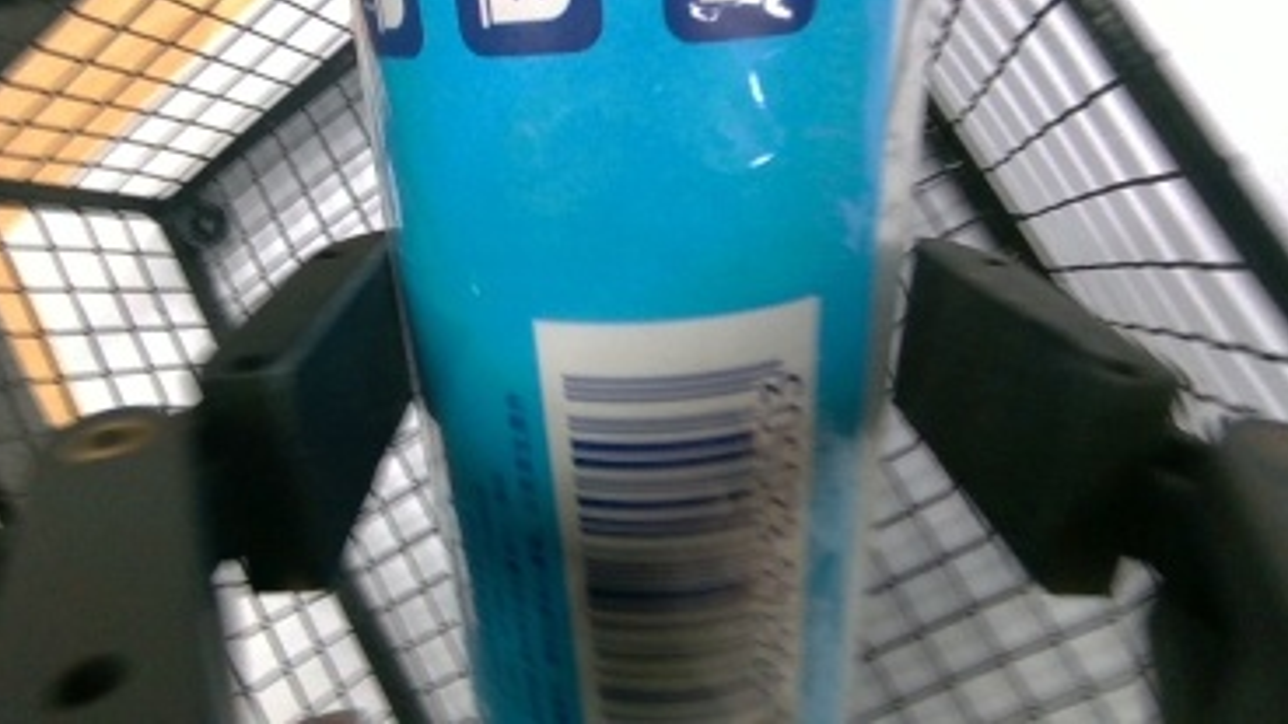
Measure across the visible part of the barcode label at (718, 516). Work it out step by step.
Real size ~ 2.4 cm
Edge pixels: (566, 529), (804, 510)
Size in pixels = sqrt((804 - 566)**2 + (529 - 510)**2) = 239 px
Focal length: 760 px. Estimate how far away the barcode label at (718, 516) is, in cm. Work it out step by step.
Distance = focal length * real size / size in pixels = 760 * 2.4 / 239 = 7.6 cm
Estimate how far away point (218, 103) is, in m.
0.247
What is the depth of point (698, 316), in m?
0.067
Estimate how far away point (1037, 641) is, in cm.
17.7
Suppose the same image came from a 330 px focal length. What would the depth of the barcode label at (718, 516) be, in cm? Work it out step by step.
Distance = focal length * real size / size in pixels = 330 * 2.4 / 239 = 3.3 cm
